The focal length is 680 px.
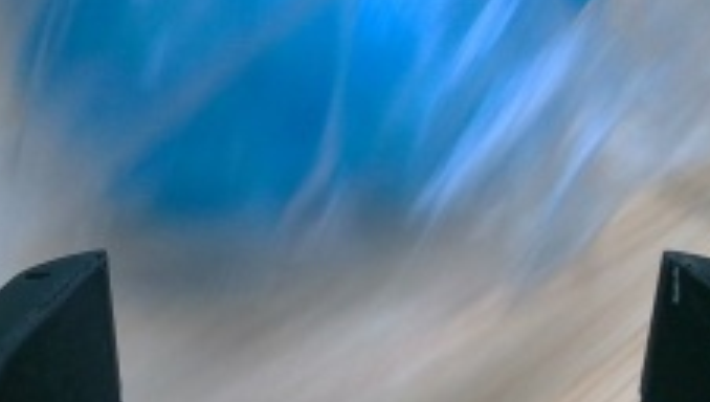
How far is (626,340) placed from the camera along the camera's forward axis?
179mm

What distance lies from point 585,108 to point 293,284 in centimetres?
11.4

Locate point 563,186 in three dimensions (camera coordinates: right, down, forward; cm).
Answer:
(6.1, -0.4, 20.5)

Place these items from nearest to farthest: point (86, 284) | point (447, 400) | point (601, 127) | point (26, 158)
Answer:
1. point (86, 284)
2. point (447, 400)
3. point (26, 158)
4. point (601, 127)

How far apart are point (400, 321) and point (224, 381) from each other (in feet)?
0.155

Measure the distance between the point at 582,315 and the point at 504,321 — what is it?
0.021 metres

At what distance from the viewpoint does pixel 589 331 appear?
0.179 meters

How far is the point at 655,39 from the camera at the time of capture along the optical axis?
24.9 centimetres

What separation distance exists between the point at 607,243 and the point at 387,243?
0.205 feet

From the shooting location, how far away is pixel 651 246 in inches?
7.73

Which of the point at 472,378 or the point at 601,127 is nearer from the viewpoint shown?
the point at 472,378

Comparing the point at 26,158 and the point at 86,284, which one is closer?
the point at 86,284

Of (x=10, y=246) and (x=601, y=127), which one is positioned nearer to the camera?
(x=10, y=246)

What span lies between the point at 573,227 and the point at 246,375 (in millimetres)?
101

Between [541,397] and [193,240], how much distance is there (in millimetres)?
98

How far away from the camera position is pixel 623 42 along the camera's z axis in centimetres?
24.6

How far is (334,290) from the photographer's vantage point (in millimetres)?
178

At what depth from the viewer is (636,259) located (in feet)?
0.634

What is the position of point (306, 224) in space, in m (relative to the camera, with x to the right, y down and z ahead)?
(-0.014, 0.007, 0.188)

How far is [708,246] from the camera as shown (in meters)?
0.198

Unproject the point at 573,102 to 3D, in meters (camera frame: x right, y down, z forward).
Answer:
(0.070, -0.031, 0.226)

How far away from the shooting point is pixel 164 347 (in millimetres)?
164

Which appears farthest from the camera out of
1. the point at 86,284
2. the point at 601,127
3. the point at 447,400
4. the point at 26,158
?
the point at 601,127
